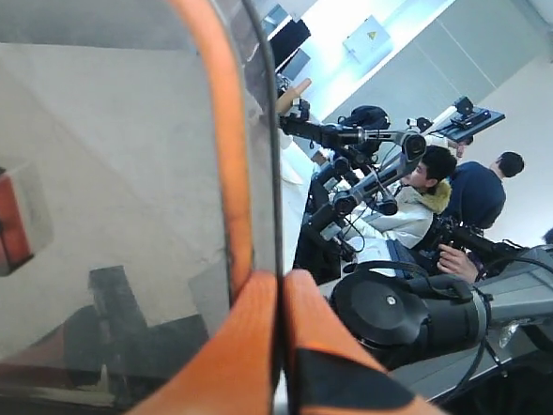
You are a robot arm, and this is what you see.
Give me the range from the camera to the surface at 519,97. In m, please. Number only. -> 5.132
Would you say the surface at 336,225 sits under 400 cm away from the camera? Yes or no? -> Yes.
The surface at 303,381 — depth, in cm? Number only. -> 7.2
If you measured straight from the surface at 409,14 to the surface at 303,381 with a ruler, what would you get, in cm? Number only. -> 581.2
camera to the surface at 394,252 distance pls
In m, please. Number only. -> 1.837
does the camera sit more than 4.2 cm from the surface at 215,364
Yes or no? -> Yes.
